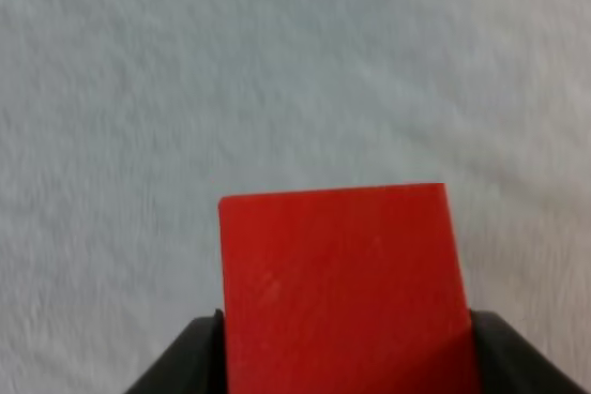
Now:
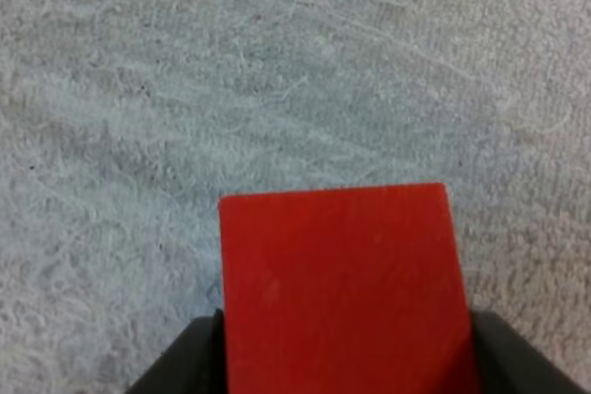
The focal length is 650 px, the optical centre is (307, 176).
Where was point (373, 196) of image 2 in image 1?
moved
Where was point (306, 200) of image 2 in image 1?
moved
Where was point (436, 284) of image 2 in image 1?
moved
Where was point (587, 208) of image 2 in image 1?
out of view
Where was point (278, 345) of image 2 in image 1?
moved
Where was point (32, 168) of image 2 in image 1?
out of view
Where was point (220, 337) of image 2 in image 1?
on the gripper
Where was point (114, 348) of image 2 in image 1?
out of view
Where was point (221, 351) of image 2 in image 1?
on the gripper
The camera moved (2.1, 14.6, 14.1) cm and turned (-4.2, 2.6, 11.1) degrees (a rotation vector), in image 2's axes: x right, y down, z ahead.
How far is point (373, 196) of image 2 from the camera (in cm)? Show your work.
Match in image 1: it moved, so can't triangulate
Depth: about 11.8 cm
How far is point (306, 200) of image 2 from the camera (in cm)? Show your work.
Match in image 1: it moved, so can't triangulate
Depth: about 11.8 cm
